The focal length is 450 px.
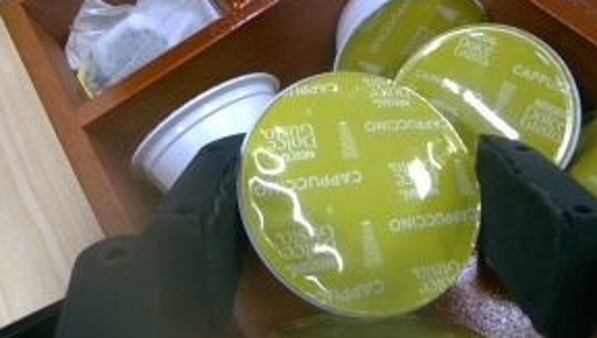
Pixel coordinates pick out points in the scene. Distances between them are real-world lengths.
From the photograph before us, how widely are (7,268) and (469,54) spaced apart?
0.177 meters

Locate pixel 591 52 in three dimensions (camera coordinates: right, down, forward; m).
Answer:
(0.076, -0.030, 0.110)

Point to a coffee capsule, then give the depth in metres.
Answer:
(359, 193), 0.086 metres

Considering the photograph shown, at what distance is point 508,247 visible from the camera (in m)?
0.082

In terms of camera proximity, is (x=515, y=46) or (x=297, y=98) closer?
(x=297, y=98)

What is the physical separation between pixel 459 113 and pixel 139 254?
0.301 ft

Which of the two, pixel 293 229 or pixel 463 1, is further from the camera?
pixel 463 1

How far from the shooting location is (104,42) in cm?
16.2

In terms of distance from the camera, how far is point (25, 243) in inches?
6.93

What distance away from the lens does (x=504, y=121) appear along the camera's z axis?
0.380 feet

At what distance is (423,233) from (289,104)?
0.120 feet

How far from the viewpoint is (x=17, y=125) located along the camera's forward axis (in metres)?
0.200

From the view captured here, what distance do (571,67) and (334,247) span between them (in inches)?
3.44

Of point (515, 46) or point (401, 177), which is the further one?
point (515, 46)

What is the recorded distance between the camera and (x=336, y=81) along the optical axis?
9.3 centimetres

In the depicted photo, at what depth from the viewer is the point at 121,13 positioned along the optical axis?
168 millimetres

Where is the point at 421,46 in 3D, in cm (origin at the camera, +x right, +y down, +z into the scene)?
(3.7, -3.7, 13.2)

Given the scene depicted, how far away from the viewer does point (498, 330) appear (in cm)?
13.3
